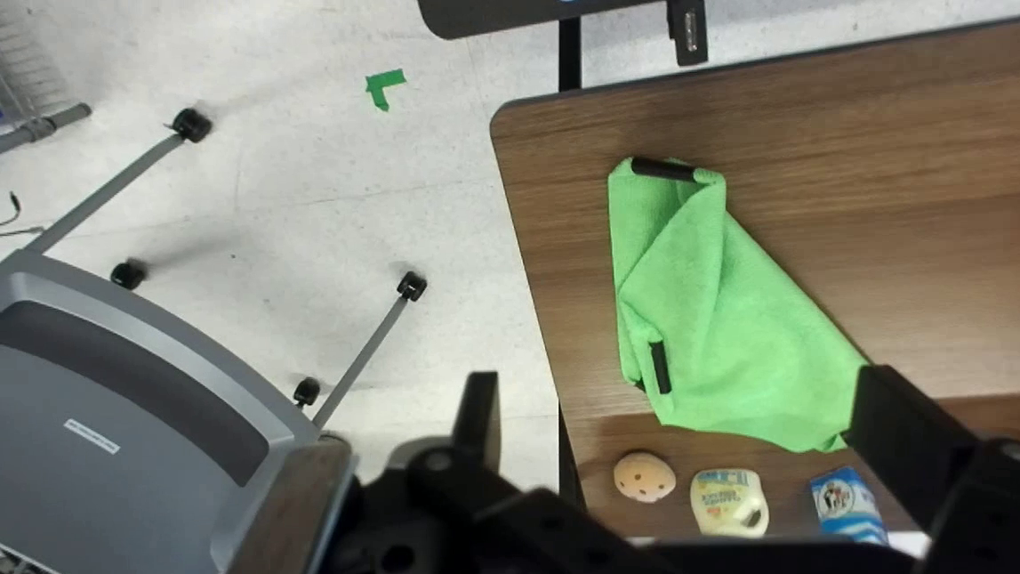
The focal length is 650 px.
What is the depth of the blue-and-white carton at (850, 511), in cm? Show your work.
Physical size ~ 5.0 cm
Edge pixels: (819, 523), (875, 503)
Apparent size = sqrt((875 - 819)**2 + (523 - 503)**2) = 59 px
Distance from the camera = focal length * physical size / apparent size = 650 * 5.0 / 59 = 55.1 cm
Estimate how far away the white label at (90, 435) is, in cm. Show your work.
Physical size ~ 7.8 cm
Edge pixels: (65, 421), (117, 451)
Apparent size = sqrt((117 - 65)**2 + (451 - 421)**2) = 60 px
Distance from the camera = focal length * physical size / apparent size = 650 * 7.8 / 60 = 84.5 cm
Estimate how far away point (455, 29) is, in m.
0.728
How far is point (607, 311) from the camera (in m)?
0.533
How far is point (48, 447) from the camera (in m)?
0.879
